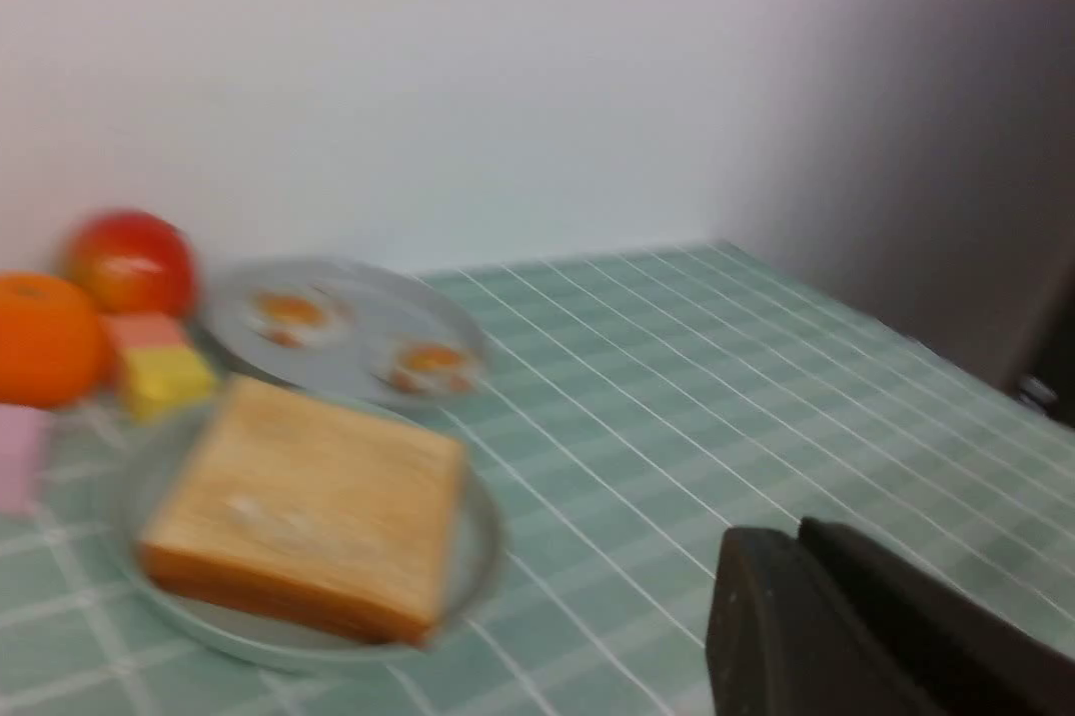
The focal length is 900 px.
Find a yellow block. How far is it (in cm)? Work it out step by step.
Position in the image: (169, 382)
Endpoints: (122, 392), (202, 360)
Span in pixels = √((202 - 122)² + (392 - 360)²) = 86 px
Actual span ≈ 4.2 cm
Depth = focal length · actual span / span in pixels = 900 · 4.2 / 86 = 44.0 cm
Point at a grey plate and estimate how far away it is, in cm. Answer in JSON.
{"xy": [267, 642], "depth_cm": 36.1}
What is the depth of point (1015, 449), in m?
0.722
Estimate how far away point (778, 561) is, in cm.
10.4
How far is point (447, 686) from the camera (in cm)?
37.3
